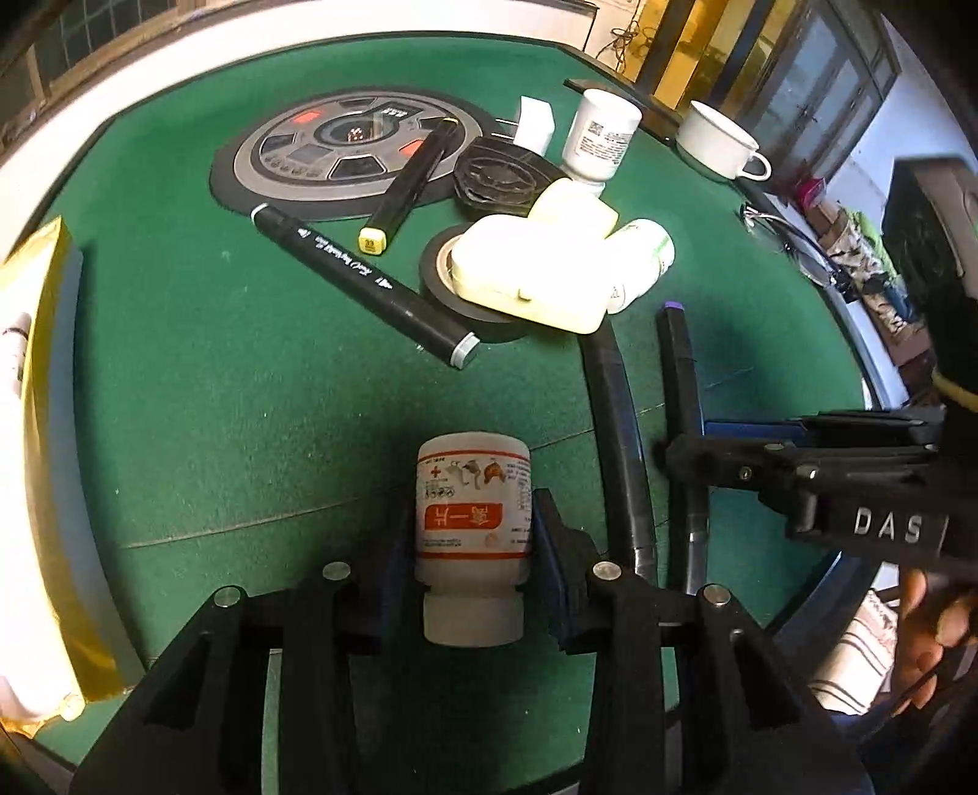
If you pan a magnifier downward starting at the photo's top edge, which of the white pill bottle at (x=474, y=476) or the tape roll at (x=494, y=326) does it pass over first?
The tape roll.
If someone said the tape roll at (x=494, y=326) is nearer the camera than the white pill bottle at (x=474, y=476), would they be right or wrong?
Wrong.
